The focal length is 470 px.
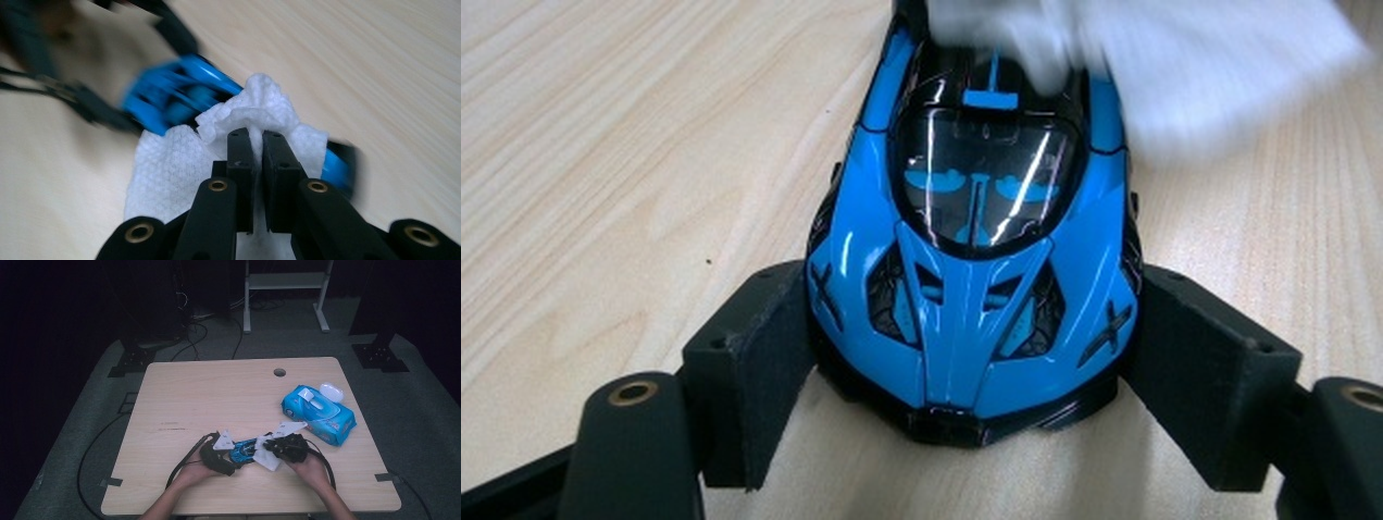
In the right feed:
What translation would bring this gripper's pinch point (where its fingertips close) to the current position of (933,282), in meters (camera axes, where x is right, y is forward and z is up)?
(-0.007, -0.031, 0.003)

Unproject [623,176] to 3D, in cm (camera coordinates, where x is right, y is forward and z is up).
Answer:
(-8.9, 13.9, 2.5)

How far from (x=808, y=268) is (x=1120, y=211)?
5.9 centimetres

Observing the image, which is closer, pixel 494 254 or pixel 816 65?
pixel 494 254

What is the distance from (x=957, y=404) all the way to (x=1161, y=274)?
4.4cm

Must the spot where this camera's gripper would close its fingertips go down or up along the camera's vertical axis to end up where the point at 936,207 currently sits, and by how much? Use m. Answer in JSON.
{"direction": "up", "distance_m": 0.017}

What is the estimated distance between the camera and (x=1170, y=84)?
0.363ft

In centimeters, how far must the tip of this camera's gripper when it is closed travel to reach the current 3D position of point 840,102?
7.6

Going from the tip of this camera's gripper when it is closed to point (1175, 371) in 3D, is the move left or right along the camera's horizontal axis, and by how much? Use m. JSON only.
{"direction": "right", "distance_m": 0.031}

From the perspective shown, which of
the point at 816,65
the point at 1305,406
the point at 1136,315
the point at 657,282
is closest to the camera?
the point at 1305,406

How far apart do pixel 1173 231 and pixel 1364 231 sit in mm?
47

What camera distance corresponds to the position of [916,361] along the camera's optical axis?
0.263ft

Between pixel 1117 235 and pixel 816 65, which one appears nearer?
pixel 1117 235

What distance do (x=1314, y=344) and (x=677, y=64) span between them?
203 millimetres

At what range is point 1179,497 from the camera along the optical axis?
0.092 m

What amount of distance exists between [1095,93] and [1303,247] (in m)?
0.069

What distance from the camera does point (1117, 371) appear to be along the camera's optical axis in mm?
83

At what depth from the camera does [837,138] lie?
142 mm

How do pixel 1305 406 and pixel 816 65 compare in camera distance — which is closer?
pixel 1305 406

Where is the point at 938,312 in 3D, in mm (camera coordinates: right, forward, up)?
(3, 81, -9)

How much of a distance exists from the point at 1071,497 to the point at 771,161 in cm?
11.6

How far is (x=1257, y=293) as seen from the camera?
0.365 feet

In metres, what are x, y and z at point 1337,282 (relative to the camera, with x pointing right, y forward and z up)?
(0.099, 0.112, -0.005)

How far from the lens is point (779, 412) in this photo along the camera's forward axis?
0.077 metres

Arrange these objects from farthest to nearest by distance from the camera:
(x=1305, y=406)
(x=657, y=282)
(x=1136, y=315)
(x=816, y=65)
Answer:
(x=816, y=65) → (x=657, y=282) → (x=1136, y=315) → (x=1305, y=406)

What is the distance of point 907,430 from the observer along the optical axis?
0.088 m

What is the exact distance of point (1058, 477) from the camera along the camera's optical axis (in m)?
0.095
